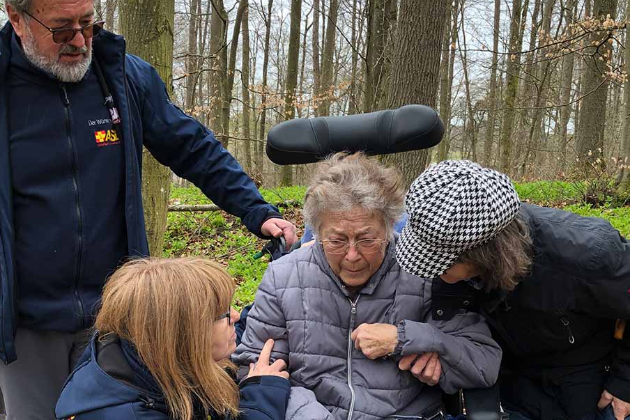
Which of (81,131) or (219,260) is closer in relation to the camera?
(81,131)

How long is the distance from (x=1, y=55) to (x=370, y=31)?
24.3 ft

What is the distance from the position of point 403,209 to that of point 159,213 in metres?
2.70

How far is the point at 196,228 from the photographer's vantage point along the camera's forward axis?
7.88m

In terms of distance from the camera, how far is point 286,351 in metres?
2.13

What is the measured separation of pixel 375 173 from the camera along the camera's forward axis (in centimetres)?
213

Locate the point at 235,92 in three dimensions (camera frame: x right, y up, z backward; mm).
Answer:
(-3045, 4486, -23029)

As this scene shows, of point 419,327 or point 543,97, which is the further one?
point 543,97

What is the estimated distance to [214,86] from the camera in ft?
42.2

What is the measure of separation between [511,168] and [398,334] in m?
14.1

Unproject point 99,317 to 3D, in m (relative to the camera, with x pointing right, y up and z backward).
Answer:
(-0.60, -0.30, -1.67)

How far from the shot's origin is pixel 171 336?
1601 mm

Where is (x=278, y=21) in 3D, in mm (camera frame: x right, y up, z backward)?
(-1181, 6061, -19522)

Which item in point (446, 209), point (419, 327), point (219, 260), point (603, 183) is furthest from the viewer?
point (603, 183)

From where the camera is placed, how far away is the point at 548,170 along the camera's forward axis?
17.1 m

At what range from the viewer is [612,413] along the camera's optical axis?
80.7 inches

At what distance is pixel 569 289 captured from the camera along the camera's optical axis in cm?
179

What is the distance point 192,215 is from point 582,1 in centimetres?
1375

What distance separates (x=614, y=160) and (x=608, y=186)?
1.39 ft

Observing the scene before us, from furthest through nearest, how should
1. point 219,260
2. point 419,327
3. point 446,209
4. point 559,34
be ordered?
point 559,34, point 219,260, point 419,327, point 446,209

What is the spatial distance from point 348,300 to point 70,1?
1365 mm

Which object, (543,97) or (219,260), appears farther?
(543,97)

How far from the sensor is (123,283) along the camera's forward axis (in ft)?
5.40
